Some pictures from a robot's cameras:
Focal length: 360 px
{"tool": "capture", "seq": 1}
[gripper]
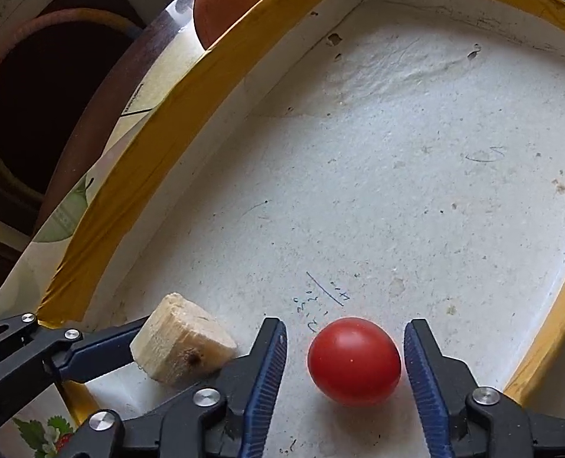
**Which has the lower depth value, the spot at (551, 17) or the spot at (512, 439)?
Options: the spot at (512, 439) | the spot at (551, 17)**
the spot at (512, 439)

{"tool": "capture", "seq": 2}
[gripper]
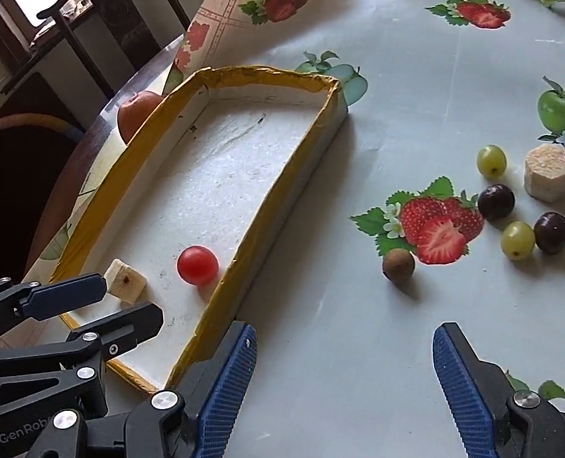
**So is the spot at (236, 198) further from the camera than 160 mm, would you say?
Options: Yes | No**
Yes

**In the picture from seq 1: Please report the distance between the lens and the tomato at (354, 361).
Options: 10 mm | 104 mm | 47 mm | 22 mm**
104 mm

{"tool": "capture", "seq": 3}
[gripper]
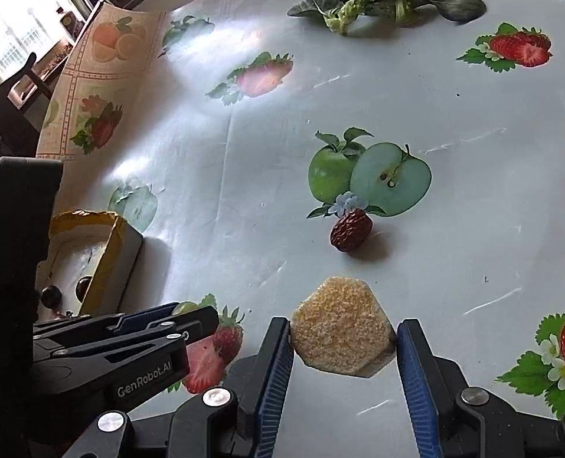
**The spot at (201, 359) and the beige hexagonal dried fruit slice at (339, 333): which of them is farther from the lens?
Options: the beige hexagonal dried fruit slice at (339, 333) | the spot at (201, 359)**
the spot at (201, 359)

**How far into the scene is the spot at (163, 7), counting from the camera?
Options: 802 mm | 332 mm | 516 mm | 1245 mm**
1245 mm

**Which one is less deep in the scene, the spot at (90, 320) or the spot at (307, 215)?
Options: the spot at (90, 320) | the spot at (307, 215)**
the spot at (90, 320)

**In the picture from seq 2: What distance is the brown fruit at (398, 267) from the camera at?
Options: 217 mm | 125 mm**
217 mm

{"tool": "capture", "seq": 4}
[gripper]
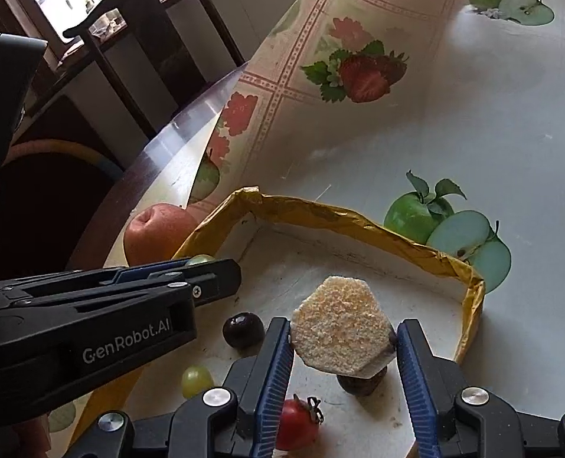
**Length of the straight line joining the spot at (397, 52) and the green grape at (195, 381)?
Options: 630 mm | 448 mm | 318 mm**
318 mm

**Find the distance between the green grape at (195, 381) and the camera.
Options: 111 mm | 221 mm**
221 mm

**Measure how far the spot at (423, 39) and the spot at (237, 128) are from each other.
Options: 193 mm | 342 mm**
193 mm

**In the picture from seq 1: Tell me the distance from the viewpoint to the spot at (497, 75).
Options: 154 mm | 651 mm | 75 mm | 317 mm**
154 mm

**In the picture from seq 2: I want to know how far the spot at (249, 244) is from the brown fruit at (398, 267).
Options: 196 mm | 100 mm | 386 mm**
100 mm

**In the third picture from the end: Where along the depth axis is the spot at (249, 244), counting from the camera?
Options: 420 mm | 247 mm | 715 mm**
247 mm

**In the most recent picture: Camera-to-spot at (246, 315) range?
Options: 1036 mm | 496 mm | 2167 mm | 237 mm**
237 mm

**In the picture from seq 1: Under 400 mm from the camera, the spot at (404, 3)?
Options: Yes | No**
Yes

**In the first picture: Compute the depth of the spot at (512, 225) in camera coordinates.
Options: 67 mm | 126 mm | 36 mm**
126 mm

